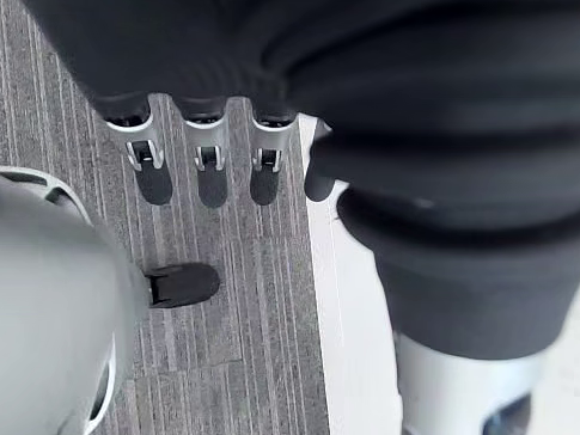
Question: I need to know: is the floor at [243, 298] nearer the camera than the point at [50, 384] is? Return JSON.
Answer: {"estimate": false}

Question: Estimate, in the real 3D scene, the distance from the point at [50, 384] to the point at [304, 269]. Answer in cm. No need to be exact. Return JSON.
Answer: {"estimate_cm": 54}

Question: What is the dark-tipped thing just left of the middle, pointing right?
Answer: It looks like the thumb of the robotic hand.

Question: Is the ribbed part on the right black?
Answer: Yes, the ribbed part on the right is black.

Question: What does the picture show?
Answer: A close-up of a robotic hand with dark-tipped fingers above a grey, streaked surface, with a blurry black ribbed part on the right.

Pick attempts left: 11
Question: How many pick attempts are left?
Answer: 11 pick attempts

